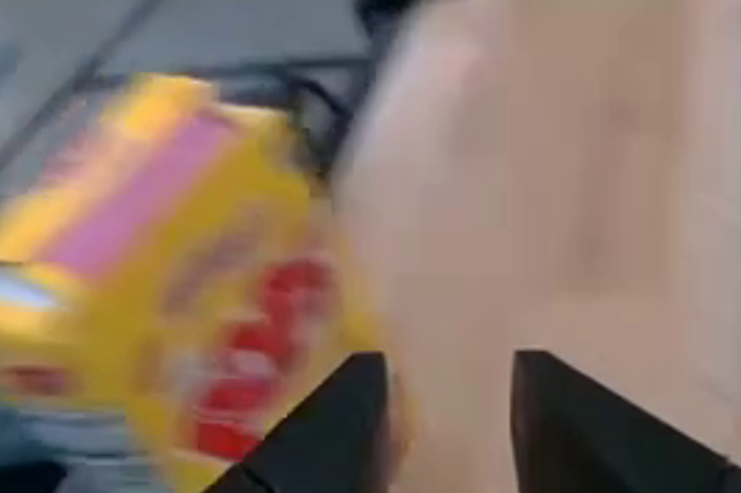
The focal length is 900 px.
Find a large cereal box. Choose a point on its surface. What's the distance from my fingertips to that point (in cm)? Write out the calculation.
Where the fingertips would meet: at (446, 392), depth ≈ 10.9 cm
Large cereal box: at (151, 302), depth ≈ 17.5 cm
Ahead = object depth - fingertip depth = 17.5 - 10.9 = 6.6 cm
Right of the fingertips ≈ -5.1 cm
Down from the fingertips ≈ -0.6 cm
Total distance = √(ahead² + right² + down²) = √(6.6² + (-5.1)² + (-0.6)²) = 8.4 cm
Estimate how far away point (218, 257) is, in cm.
18.9
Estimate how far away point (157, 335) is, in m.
0.178
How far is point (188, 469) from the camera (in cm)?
18.9
